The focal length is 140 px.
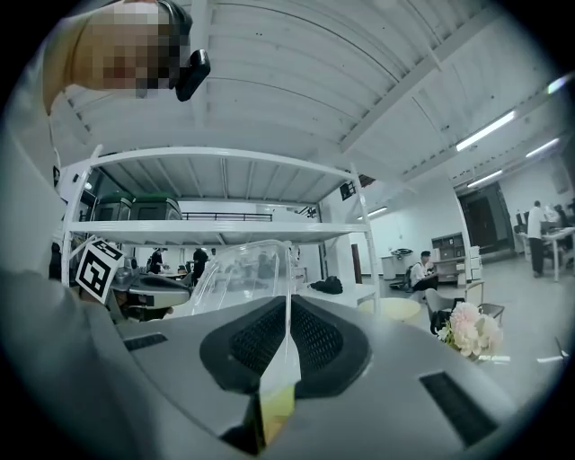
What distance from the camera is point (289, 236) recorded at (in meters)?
1.014

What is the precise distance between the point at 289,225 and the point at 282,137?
1.446 metres

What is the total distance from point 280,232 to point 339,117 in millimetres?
1760

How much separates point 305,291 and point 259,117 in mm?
1907

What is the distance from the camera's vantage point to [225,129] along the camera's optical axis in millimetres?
1286

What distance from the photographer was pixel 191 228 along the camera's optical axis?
515 millimetres

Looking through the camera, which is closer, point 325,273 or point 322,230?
point 322,230

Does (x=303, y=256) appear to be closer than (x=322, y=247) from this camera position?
No

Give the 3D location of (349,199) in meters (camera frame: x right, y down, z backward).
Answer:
(2.107, -1.043, -4.303)

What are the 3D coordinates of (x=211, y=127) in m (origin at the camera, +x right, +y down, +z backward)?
(-0.876, -1.184, -1.222)

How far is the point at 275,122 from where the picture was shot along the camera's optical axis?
56.91 inches

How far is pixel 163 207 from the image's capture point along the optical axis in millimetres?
606

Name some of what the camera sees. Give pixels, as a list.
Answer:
- thin clear wall (243, 274)

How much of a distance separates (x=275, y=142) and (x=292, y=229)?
1.389 meters

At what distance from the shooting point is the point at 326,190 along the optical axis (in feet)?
3.973

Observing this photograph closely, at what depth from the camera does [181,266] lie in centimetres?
435.6

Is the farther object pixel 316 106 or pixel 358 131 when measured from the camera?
pixel 358 131

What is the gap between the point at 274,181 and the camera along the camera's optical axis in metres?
1.017
